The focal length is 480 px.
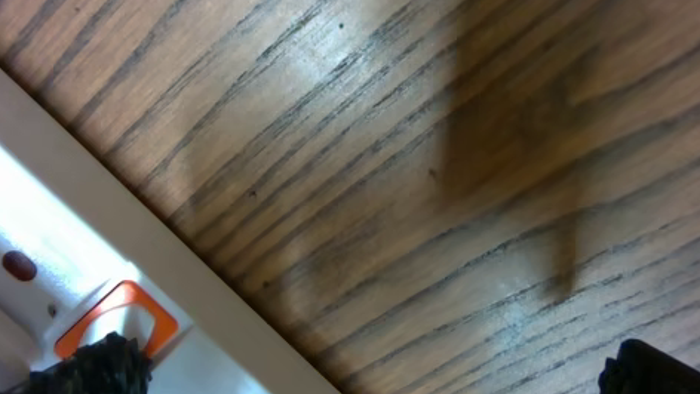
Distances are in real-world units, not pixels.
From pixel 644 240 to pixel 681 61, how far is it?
3.9 cm

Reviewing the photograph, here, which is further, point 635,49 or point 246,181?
point 246,181

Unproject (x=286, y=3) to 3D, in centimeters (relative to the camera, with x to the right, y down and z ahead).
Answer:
(-1.3, -3.9, 9.6)

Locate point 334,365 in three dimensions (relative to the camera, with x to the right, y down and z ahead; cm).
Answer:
(-0.4, 4.4, 12.6)

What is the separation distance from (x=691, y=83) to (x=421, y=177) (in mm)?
57

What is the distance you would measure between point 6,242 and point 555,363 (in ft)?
0.407

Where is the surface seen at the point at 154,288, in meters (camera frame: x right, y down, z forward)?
(-0.040, 0.019, 0.103)

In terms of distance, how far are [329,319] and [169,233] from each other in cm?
4.4

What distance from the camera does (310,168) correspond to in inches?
4.26

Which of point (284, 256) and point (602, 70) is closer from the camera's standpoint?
point (602, 70)

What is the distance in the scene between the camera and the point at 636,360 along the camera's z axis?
0.278ft

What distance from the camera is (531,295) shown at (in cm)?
11.2

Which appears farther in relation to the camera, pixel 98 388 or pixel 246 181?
pixel 246 181

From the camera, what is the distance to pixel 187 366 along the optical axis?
4.13 inches

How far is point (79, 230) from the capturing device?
99 millimetres

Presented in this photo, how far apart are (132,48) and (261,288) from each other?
62mm

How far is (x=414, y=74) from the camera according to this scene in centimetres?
9.8

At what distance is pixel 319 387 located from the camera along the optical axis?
12.1 cm

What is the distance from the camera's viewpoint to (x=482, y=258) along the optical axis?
4.33 inches

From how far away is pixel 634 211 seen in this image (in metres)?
0.101
